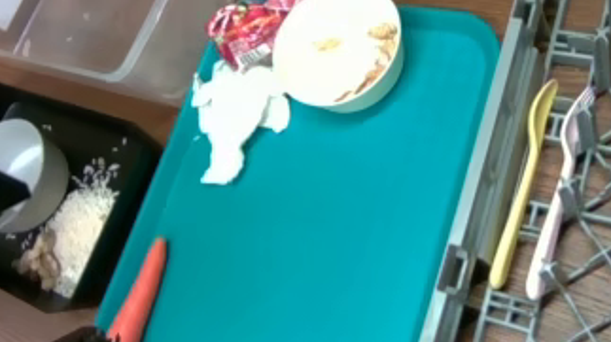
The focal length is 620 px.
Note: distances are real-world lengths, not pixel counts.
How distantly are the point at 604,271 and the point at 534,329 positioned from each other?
0.064 metres

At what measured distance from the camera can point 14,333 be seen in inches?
25.92

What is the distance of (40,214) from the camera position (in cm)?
65.9

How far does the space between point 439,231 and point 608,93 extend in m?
0.169

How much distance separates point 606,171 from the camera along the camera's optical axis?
0.423m

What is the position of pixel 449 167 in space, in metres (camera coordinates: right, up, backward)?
(0.118, 0.003, -0.490)

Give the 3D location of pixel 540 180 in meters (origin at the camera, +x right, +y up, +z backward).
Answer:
(0.178, -0.008, -0.445)

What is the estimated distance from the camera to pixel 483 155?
379 millimetres

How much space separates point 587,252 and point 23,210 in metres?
0.512

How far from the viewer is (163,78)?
23.65 inches

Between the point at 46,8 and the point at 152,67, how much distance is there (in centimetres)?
30.0

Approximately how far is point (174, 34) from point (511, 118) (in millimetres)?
331

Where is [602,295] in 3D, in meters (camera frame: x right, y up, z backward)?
(0.207, -0.088, -0.405)

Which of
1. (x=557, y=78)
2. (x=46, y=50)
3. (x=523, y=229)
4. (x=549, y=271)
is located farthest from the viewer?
(x=46, y=50)

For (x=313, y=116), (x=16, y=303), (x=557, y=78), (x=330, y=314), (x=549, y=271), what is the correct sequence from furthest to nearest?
(x=16, y=303) > (x=313, y=116) > (x=330, y=314) > (x=557, y=78) > (x=549, y=271)

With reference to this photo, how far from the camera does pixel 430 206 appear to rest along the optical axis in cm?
48.8

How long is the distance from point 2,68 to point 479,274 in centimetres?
64.3

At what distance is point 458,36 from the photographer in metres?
0.520

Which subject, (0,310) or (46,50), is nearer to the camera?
(0,310)

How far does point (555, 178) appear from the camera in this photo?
0.441m

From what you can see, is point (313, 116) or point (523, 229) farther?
point (313, 116)

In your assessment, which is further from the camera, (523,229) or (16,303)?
(16,303)

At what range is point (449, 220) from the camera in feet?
1.574
